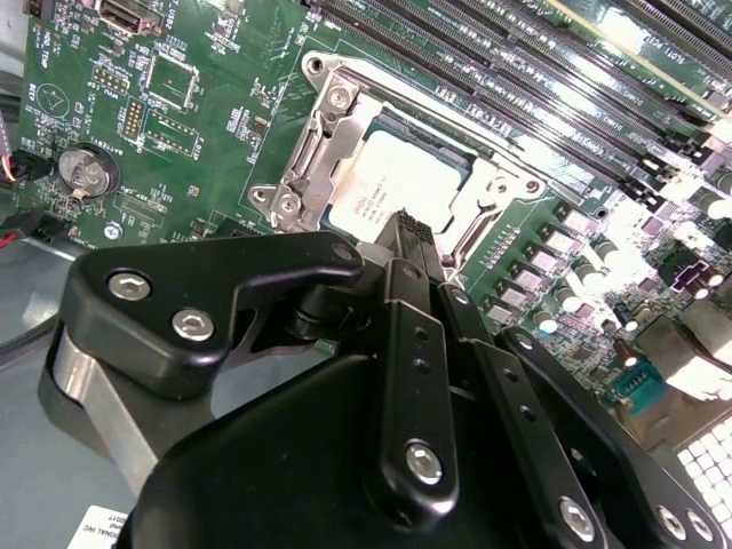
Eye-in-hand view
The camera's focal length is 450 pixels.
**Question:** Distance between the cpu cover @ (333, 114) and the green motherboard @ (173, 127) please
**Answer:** About 6.3 cm.

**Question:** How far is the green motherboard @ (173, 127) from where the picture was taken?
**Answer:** About 17.3 cm.

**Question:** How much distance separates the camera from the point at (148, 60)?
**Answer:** About 16.1 cm.

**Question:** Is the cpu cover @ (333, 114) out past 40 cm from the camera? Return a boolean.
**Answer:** False

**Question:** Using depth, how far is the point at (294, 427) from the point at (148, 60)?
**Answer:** About 15.1 cm.

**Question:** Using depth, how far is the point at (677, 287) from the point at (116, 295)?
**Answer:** About 20.0 cm.

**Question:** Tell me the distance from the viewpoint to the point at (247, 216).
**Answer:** About 19.1 cm.

